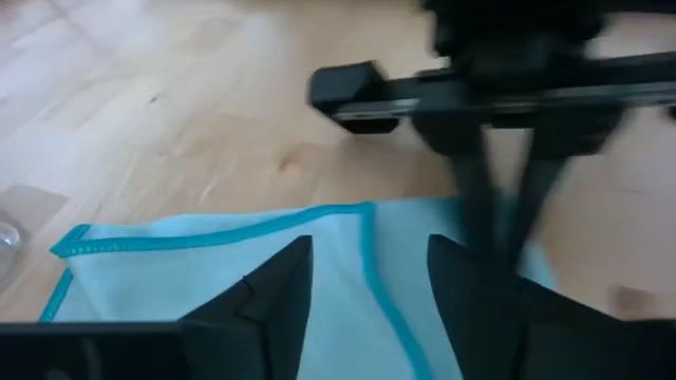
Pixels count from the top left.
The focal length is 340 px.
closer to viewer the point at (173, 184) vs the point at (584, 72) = the point at (584, 72)
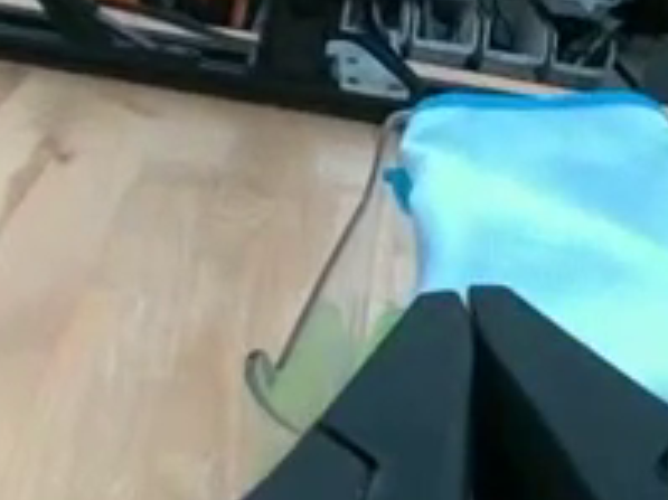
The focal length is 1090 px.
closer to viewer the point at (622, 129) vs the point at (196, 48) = the point at (622, 129)
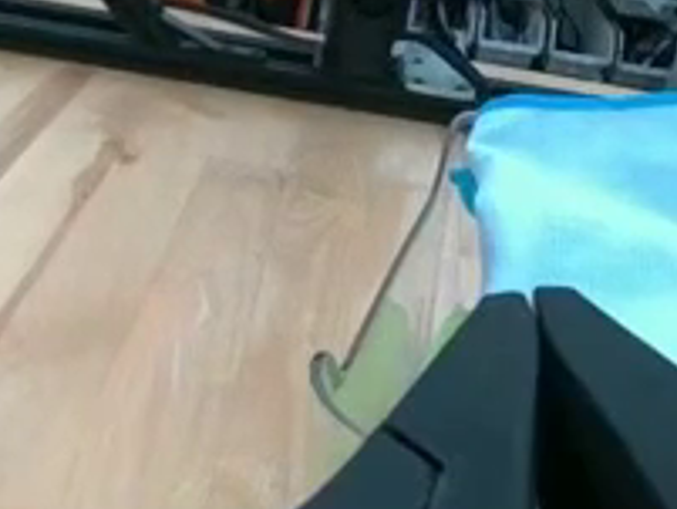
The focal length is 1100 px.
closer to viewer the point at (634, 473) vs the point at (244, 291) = the point at (634, 473)
